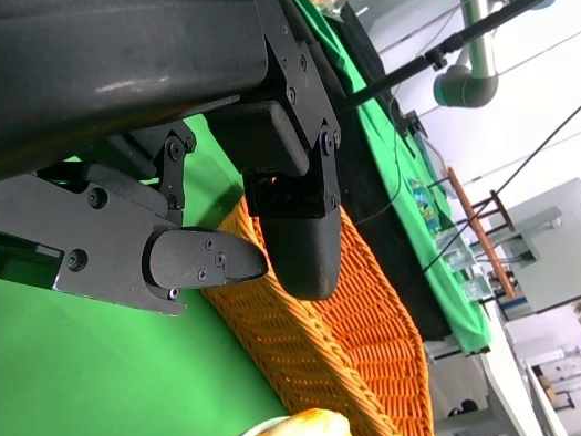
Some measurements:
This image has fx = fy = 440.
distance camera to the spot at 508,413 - 46.9 inches.
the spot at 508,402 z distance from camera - 47.1 inches.
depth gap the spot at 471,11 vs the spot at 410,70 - 16.8 inches.
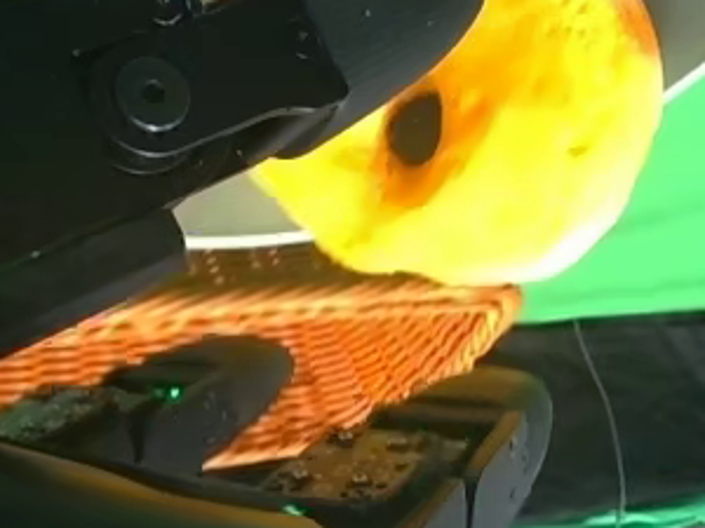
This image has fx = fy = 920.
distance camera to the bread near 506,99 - 7.6 inches.
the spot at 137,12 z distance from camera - 3.3 inches.
